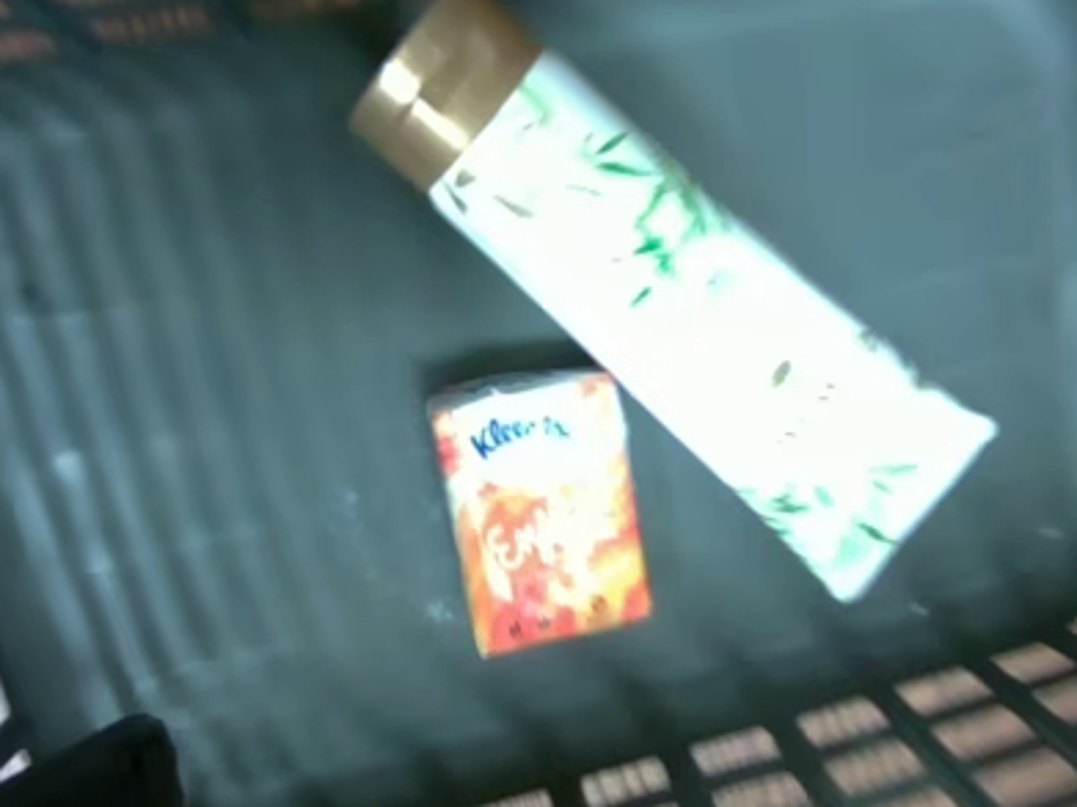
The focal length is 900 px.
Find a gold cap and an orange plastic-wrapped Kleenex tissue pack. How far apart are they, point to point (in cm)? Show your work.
Gold cap: pixel (455, 67), depth ≈ 20.8 cm
Orange plastic-wrapped Kleenex tissue pack: pixel (530, 428), depth ≈ 24.9 cm
Difference in the image plane ≈ 8.4 cm
Depth difference = 24.9 - 20.8 = 4.1 cm
Straight-line distance = √(difference in the image plane² + depth difference²) = √(8.4² + 4.1²) = 9.3 cm
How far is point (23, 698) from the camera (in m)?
0.25
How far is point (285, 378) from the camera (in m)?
0.26
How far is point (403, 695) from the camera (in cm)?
28.3
